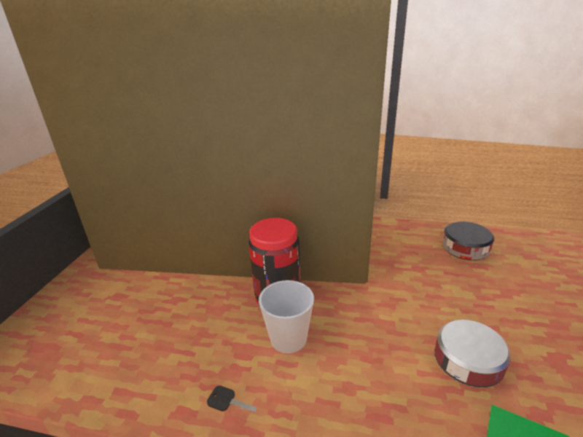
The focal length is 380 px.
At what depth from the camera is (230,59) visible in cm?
48.2

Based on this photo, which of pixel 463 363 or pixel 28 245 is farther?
pixel 28 245

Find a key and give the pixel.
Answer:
(226, 400)

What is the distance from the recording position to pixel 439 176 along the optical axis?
2476mm

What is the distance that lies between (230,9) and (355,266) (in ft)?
1.333

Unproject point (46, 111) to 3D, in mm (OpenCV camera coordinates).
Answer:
(-355, -155, 552)

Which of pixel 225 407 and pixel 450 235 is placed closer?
pixel 225 407

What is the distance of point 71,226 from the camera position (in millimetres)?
708

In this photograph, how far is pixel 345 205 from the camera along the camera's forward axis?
0.566 metres

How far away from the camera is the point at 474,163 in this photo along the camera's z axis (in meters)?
2.638

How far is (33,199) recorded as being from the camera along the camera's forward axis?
7.865ft

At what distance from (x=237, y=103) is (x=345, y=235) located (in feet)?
0.829

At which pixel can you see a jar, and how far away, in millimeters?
(273, 253), 531 millimeters

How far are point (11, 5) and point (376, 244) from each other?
0.658 meters

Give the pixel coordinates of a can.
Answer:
[468,240]

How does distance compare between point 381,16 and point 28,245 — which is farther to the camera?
point 28,245

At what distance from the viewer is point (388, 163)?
2121 millimetres

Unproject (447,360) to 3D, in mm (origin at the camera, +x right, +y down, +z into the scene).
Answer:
(192, 175, 470)

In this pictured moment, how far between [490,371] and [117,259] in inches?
23.69

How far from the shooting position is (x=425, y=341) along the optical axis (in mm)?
527
